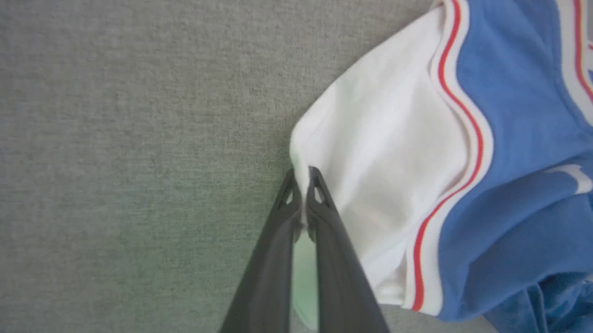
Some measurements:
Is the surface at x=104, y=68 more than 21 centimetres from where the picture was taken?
Nope.
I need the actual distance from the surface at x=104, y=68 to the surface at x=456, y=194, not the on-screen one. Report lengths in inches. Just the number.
6.5
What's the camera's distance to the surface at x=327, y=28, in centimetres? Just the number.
10.5
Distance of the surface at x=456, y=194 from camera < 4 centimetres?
Nope.
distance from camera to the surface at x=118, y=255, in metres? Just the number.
0.097
